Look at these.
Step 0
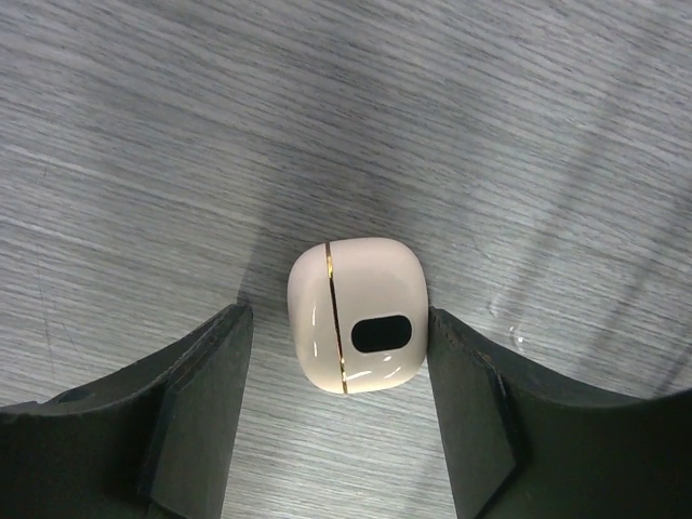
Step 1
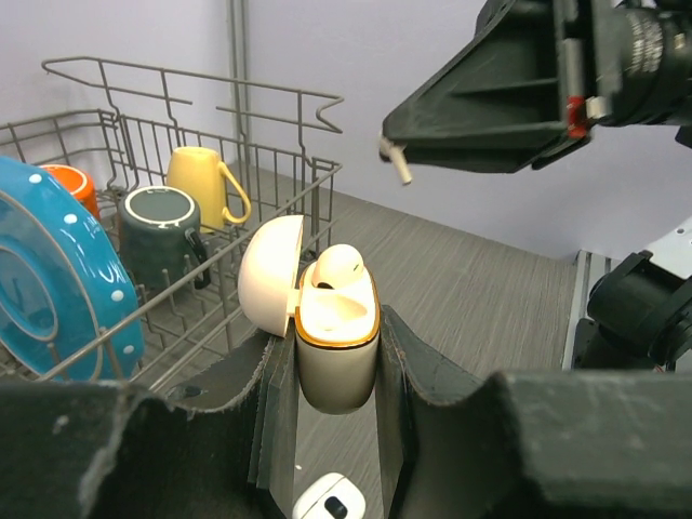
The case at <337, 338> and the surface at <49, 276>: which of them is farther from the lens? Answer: The surface at <49, 276> is further away.
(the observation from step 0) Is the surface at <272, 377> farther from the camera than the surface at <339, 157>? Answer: Yes.
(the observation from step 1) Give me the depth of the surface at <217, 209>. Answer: Estimated at 57.3 cm.
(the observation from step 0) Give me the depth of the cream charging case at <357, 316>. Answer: Maybe 12.7 cm.
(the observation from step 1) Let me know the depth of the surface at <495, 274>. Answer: About 64.3 cm from the camera.
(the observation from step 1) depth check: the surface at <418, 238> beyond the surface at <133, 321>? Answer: Yes.
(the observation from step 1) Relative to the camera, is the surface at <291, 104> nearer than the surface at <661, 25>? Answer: No.
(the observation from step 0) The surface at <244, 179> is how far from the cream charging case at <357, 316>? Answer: That's roughly 5.6 cm.
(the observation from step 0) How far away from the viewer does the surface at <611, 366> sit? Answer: Close to 16.9 cm.
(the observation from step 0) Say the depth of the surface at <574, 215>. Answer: It's roughly 14.4 cm from the lens.
